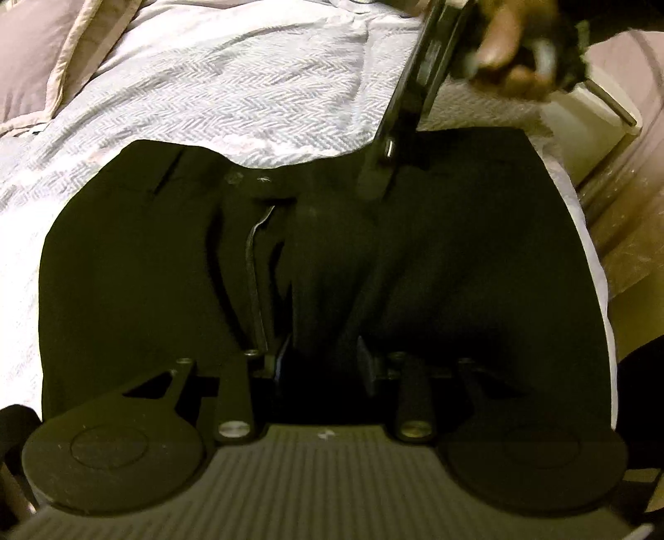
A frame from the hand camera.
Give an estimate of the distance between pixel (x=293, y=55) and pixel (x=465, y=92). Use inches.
Best guess: 8.3 inches.
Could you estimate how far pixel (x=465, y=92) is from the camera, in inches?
11.3 inches or so.
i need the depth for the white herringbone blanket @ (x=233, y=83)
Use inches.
Depth: 11.4 inches.
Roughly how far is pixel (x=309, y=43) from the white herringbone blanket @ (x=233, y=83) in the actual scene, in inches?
It's about 5.1 inches.
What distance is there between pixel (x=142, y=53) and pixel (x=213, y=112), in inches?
Close to 11.9 inches.
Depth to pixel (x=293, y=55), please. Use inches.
The depth is 12.3 inches.
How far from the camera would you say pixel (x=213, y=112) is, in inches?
Approximately 10.7 inches.
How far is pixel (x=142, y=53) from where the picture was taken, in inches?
Around 13.9 inches.
